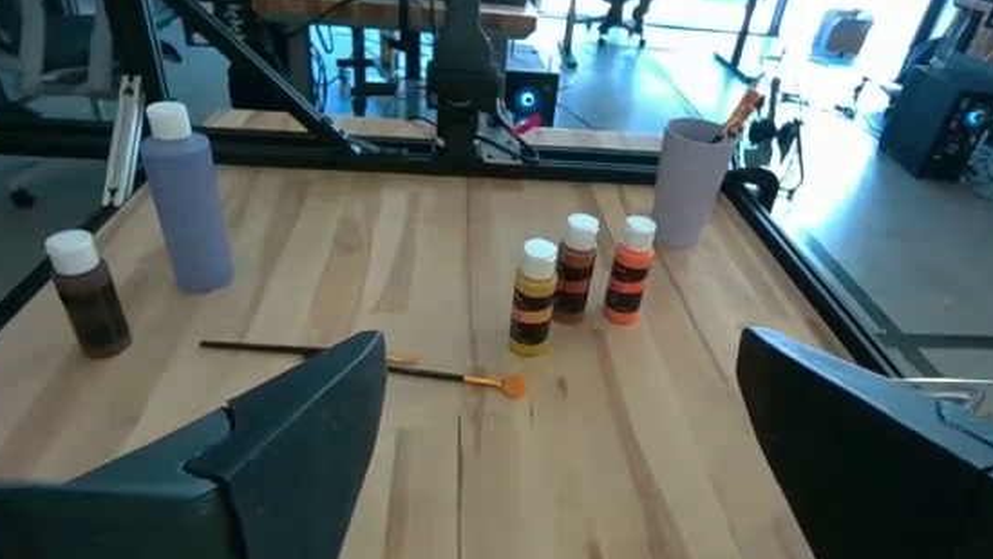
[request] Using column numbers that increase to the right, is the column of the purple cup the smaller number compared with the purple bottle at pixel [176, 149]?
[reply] no
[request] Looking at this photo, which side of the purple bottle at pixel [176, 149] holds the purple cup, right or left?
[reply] right
